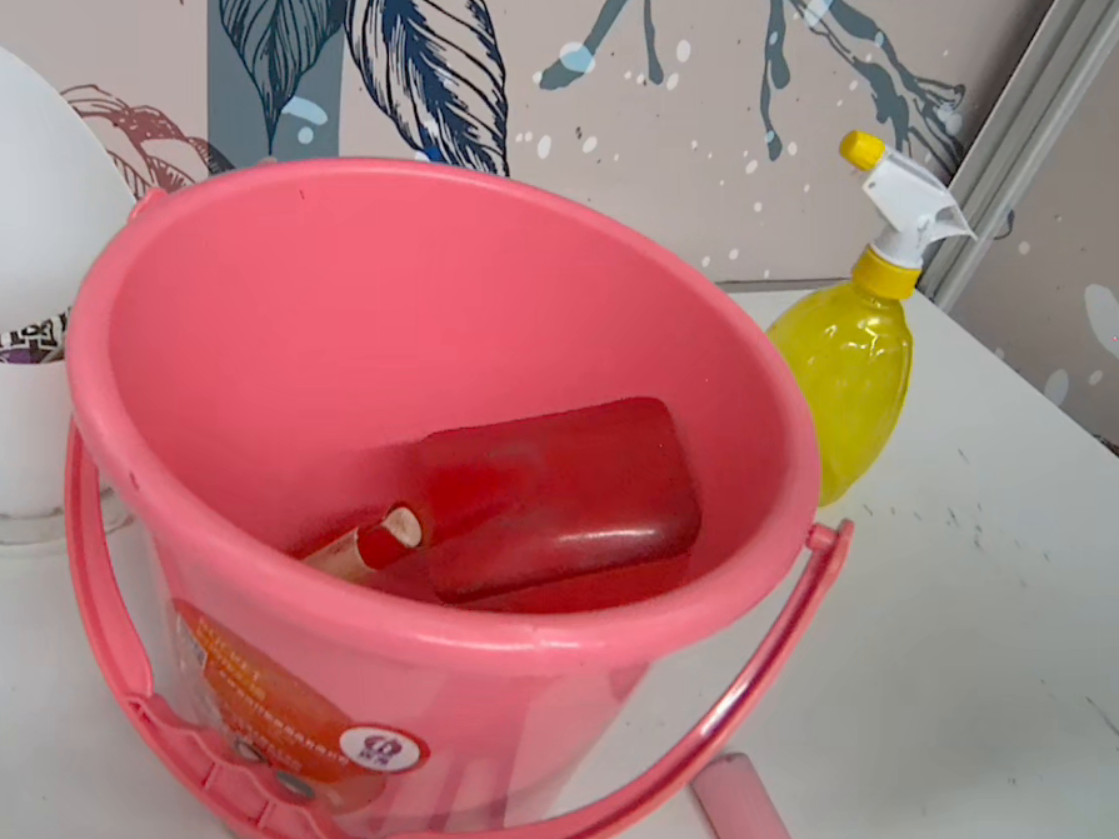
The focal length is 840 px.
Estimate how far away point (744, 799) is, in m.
0.332
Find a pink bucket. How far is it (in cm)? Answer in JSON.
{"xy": [311, 313], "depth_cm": 32.0}
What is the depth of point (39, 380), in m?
0.313
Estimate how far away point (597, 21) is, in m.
0.581
